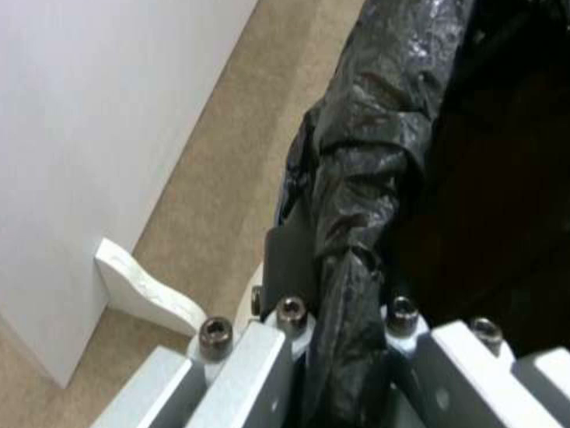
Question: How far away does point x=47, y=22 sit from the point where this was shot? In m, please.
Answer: Somewhere near 0.310 metres.

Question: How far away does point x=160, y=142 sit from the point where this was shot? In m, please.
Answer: Somewhere near 0.572 metres.

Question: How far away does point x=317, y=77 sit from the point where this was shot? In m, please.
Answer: Somewhere near 0.846 metres.

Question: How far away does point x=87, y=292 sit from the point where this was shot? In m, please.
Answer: Somewhere near 0.467 metres.

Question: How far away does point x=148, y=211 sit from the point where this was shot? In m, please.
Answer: Somewhere near 0.586 metres.

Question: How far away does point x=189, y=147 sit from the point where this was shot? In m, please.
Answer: Somewhere near 0.700 metres.

